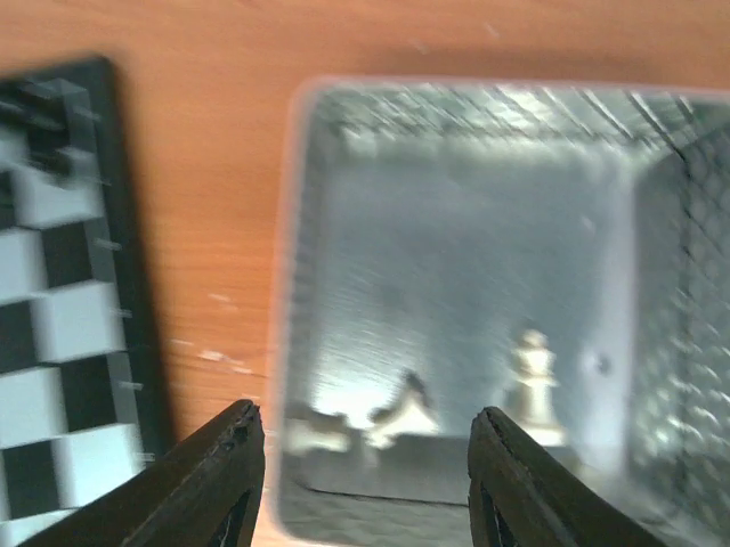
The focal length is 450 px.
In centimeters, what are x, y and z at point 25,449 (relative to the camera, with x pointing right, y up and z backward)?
(-15.2, -8.0, -19.8)

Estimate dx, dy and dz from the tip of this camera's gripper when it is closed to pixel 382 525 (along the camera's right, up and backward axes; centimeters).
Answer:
(0.6, -7.4, -8.9)

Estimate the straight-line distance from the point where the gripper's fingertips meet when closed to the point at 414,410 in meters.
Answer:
0.103

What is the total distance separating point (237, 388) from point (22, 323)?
10.3cm

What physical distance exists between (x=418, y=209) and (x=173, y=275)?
12.3cm

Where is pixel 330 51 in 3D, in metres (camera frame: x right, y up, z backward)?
(-0.017, 0.110, -0.221)

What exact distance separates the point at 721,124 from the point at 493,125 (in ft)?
0.282

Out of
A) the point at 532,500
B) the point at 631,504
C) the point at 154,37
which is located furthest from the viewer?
the point at 154,37

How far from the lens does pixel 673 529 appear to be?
189mm

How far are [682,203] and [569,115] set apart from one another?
0.223 ft

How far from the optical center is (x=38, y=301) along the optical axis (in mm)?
203

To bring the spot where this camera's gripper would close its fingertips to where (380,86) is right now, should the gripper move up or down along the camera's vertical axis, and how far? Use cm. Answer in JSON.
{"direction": "up", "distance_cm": 10.4}

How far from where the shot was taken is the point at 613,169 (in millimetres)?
207

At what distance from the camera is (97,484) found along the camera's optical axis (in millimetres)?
195

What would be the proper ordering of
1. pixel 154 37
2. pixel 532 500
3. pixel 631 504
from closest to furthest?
pixel 532 500 → pixel 631 504 → pixel 154 37

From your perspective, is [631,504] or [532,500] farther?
[631,504]

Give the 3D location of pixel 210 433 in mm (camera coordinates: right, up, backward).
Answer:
(-26, -28, -76)

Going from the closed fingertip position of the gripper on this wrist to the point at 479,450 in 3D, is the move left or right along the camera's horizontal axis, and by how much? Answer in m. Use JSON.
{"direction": "right", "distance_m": 0.022}

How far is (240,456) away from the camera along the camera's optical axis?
0.083m

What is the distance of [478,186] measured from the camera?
0.693 feet

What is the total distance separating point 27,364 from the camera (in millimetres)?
201

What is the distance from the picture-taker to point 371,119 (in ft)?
0.651

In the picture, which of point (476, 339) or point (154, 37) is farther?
point (154, 37)

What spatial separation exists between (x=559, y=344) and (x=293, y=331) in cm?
12.1

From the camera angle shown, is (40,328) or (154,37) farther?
(154,37)

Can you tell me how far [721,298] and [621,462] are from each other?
0.083m

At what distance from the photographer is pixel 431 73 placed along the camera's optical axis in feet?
0.715
